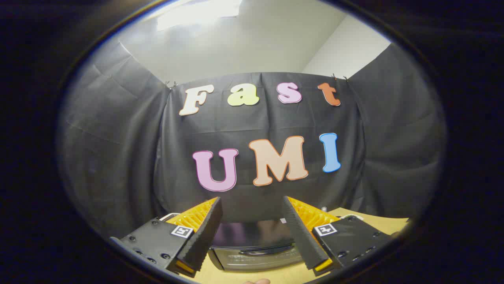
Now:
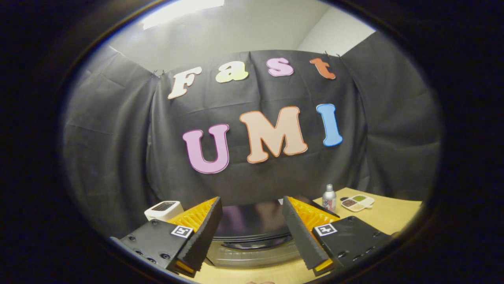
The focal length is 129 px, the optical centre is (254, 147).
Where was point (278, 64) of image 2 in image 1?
[287, 90]
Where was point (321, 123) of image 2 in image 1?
[323, 151]
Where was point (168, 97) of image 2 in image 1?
[180, 113]
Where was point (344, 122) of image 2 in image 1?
[344, 150]
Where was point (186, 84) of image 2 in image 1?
[197, 102]
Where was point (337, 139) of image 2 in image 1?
[336, 166]
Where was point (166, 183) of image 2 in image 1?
[173, 196]
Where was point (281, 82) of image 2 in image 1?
[289, 109]
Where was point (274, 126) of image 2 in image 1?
[279, 154]
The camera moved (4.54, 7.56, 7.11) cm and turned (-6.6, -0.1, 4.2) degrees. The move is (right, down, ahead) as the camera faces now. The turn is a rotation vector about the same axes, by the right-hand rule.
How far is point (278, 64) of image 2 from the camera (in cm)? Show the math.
In image 1: (287, 90)
Lens distortion: too large to triangulate
Depth by eye: about 74.3 cm
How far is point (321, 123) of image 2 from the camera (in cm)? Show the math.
In image 1: (323, 151)
Lens distortion: too large to triangulate
Depth by eye: about 72.2 cm
